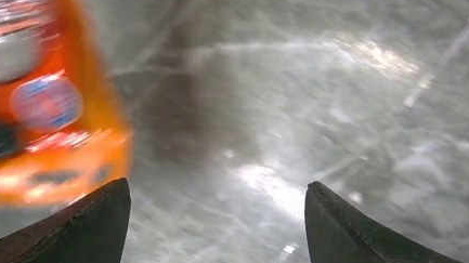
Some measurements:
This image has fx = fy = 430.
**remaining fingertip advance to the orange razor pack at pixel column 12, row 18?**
About 65 mm

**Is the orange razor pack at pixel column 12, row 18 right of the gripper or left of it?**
Left

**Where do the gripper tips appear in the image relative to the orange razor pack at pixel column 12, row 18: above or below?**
Below

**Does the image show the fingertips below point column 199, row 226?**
No

